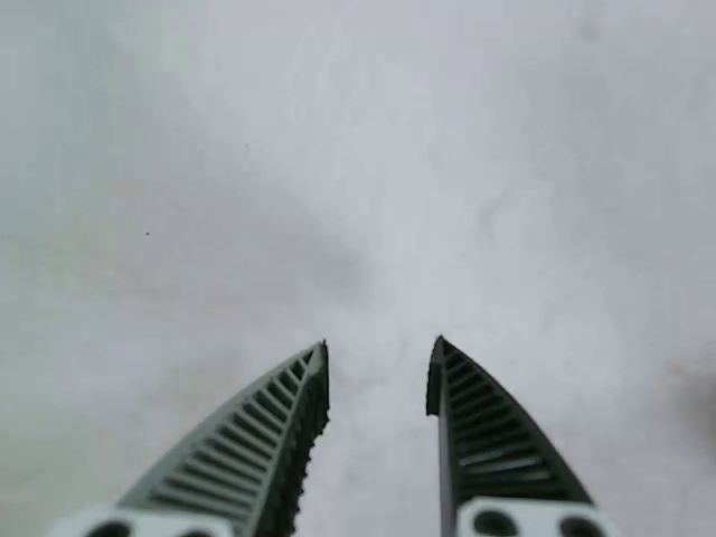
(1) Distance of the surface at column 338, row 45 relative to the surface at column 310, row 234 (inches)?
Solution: 2.0
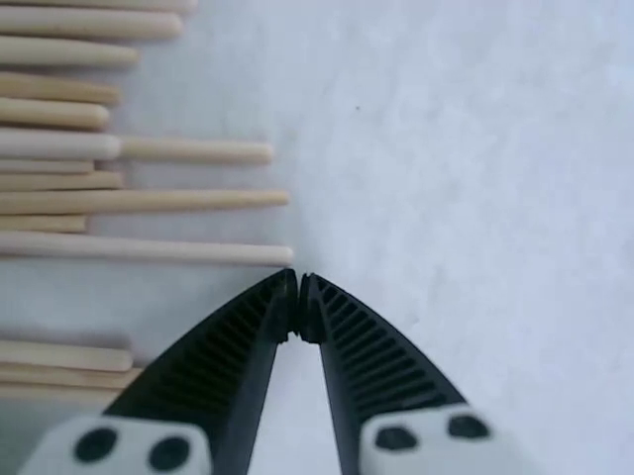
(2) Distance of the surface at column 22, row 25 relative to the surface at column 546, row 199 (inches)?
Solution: 5.8
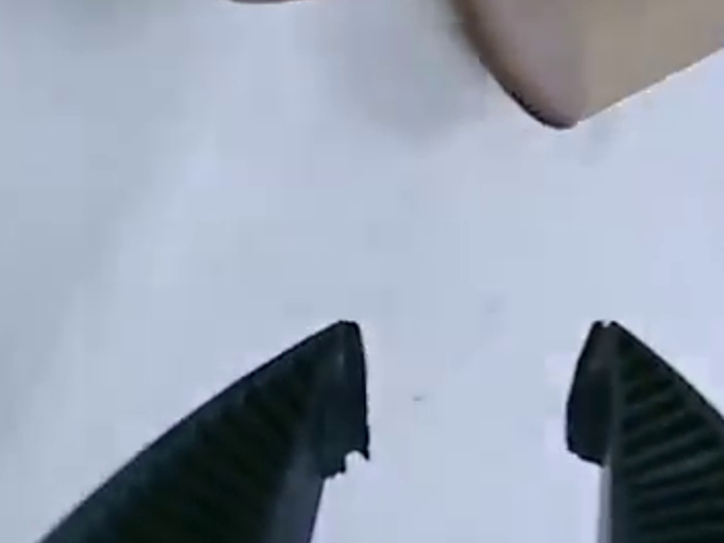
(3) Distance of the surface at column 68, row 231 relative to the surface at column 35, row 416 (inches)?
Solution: 1.7
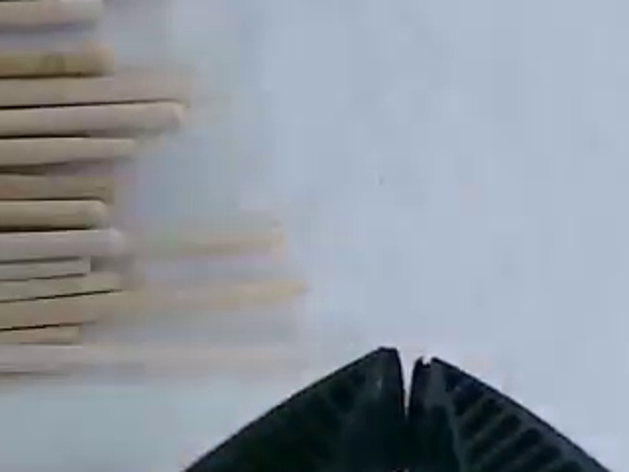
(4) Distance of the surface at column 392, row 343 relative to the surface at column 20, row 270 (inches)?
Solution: 3.3
